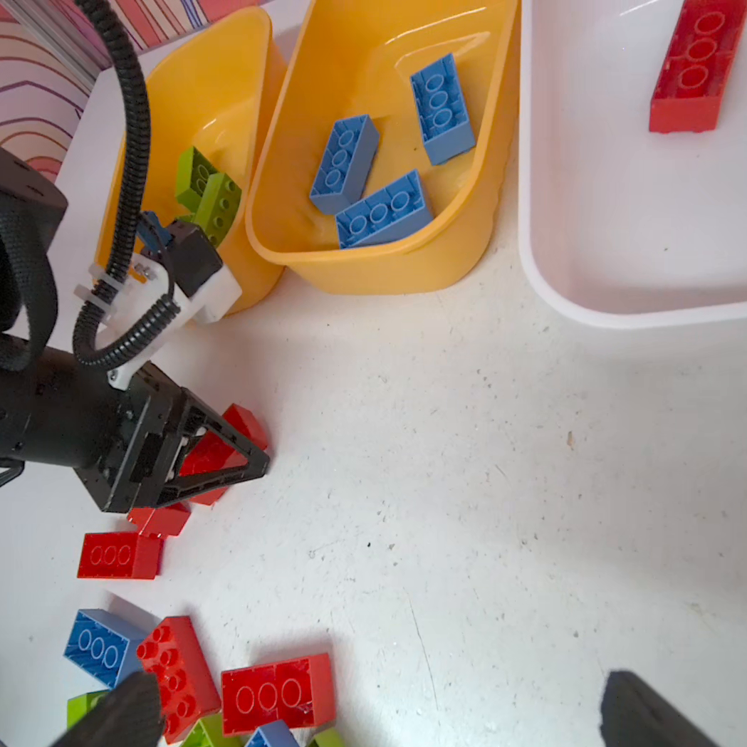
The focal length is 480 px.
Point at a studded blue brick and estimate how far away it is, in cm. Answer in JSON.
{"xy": [352, 147], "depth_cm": 35.4}
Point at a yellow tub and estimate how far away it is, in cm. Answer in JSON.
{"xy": [366, 45], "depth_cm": 38.7}
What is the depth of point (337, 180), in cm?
35.5
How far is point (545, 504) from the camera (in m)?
0.246
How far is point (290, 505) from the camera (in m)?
0.320
